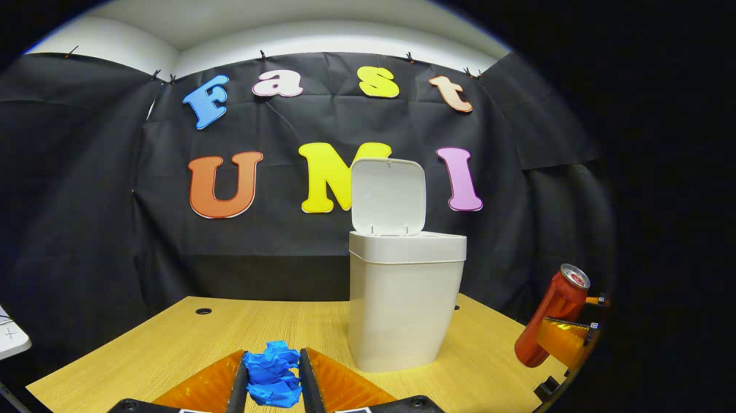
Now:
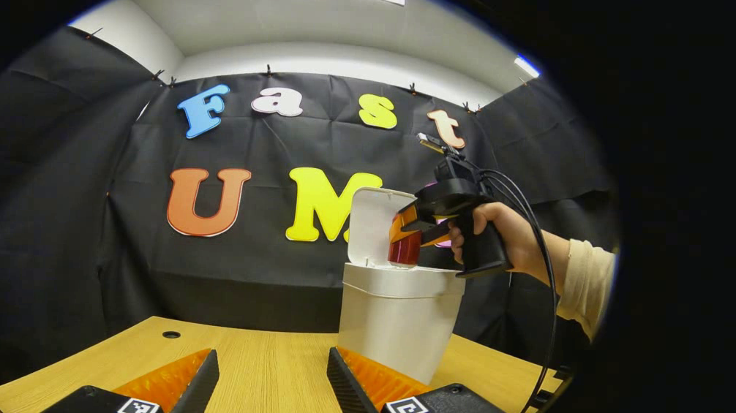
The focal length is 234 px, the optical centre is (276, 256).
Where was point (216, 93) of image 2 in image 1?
[216, 84]
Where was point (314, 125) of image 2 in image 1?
[316, 102]
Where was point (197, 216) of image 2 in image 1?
[217, 200]
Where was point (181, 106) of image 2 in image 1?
[186, 100]
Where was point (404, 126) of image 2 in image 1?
[408, 94]
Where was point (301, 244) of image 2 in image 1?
[317, 216]
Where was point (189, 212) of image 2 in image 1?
[210, 197]
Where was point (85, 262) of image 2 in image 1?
[120, 254]
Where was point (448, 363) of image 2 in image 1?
[464, 333]
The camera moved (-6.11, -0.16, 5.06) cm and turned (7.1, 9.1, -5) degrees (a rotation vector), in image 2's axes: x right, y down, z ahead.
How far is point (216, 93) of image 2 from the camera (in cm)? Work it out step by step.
Match in image 1: (216, 84)
Lens distortion: too large to triangulate
Depth by eye ~ 83.3 cm
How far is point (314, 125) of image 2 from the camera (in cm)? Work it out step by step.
Match in image 1: (316, 102)
Lens distortion: too large to triangulate
Depth by eye ~ 84.3 cm
